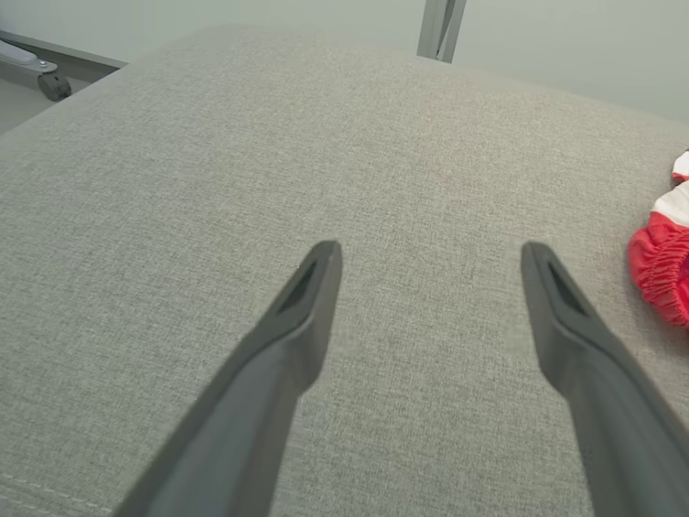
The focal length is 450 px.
[request] Give me the depth of the point at (x=392, y=157).
[reply] Approximately 29.0 cm.
[request] Depth estimate for the point at (x=465, y=363), please.
[reply] Approximately 20.2 cm.
[request] Is the point at (x=258, y=177) nearer the camera than the point at (x=506, y=322), or is it the reverse?
[reply] The point at (x=506, y=322).
[request] From the point at (x=465, y=363), how far is the point at (x=475, y=205)?
[reply] Approximately 10.3 cm.
[request] quick check: the point at (x=660, y=56) or the point at (x=475, y=205) closer to cam?
[reply] The point at (x=475, y=205).
[request] Estimate the distance that separates the point at (x=660, y=56) and the point at (x=258, y=177).
[reply] Approximately 69.8 cm.
[request] Need depth of the point at (x=345, y=41) from the camera.
[reply] Approximately 45.6 cm.
